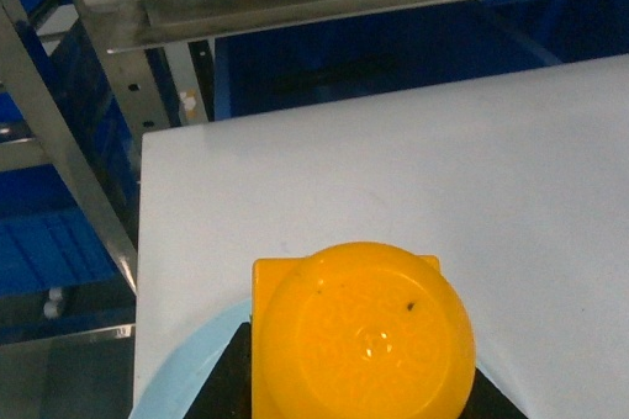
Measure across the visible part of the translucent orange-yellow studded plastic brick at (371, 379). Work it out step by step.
True span ≈ 3.1 cm
Opposite edges: (252, 379), (474, 379)
Span in pixels = 474 - 252 = 222 px
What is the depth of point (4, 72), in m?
0.441
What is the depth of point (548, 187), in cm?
32.8
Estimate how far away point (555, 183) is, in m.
0.330
